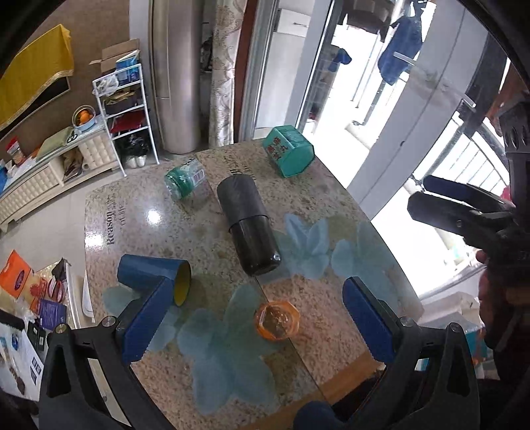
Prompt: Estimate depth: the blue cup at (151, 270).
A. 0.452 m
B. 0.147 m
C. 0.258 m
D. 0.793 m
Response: C. 0.258 m

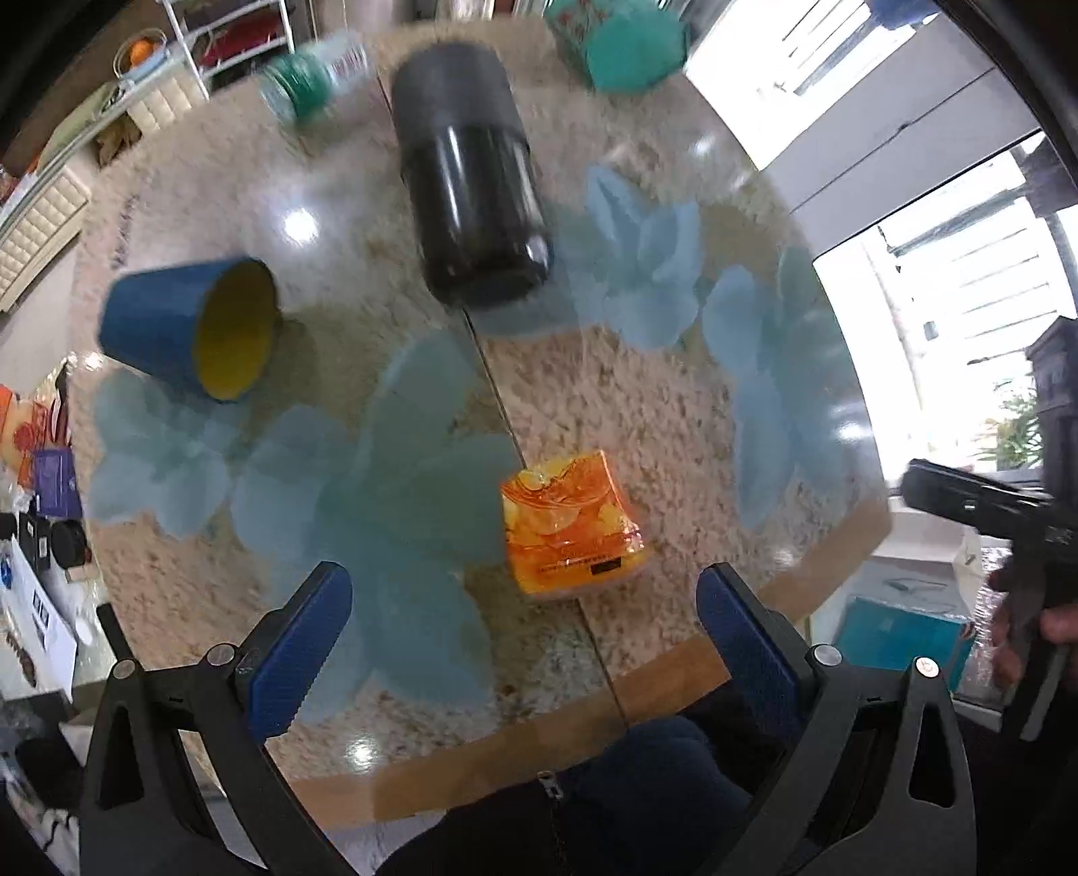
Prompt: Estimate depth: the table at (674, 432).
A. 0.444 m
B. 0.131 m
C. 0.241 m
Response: C. 0.241 m

